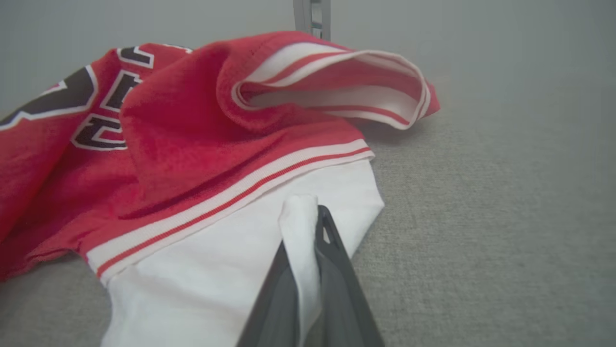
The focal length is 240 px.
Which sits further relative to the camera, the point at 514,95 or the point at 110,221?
the point at 514,95

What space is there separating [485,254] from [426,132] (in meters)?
0.09

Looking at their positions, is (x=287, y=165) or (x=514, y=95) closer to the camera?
(x=287, y=165)

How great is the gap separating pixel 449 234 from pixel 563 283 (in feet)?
0.15

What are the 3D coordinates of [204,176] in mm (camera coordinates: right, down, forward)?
(-52, -8, 121)

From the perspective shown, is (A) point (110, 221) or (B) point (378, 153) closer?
(A) point (110, 221)

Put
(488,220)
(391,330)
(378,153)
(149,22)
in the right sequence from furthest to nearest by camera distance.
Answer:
1. (149,22)
2. (378,153)
3. (488,220)
4. (391,330)

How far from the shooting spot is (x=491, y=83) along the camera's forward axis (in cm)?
20.8

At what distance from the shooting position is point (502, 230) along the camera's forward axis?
10.8cm

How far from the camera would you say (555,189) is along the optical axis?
0.398 ft

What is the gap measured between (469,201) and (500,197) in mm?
17

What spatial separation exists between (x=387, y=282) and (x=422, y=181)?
0.06 meters

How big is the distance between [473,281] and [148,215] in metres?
0.15

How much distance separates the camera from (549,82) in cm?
20.3

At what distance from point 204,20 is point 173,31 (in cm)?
7.4

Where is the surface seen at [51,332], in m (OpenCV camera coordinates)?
(-0.112, 0.061, 0.098)

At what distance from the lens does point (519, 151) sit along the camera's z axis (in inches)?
5.60

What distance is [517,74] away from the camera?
0.713ft

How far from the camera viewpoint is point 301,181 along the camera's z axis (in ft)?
0.42

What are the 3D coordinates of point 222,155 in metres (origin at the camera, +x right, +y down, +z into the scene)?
(-0.045, -0.020, 0.126)

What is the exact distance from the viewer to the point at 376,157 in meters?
0.14

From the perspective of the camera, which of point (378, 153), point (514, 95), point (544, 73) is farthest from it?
point (544, 73)

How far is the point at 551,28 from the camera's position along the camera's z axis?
1.395ft
